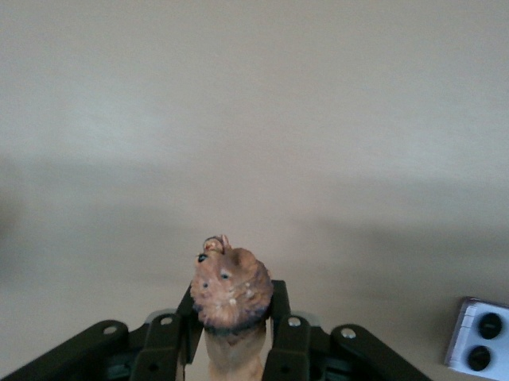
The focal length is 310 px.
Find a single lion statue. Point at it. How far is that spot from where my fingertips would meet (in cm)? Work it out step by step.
Where the fingertips would meet: at (237, 310), depth ≈ 16.4 cm
Single lion statue: at (231, 296), depth ≈ 11.5 cm
Forward = object depth − fingertip depth = 11.5 − 16.4 = -4.9 cm
Right of the fingertips ≈ 0.1 cm
Down from the fingertips ≈ -2.4 cm
Distance = √(forward² + right² + down²) = √((-4.9)² + 0.1² + (-2.4)²) = 5.5 cm
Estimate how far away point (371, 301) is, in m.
0.35
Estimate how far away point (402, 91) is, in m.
0.33
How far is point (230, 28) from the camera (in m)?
0.33
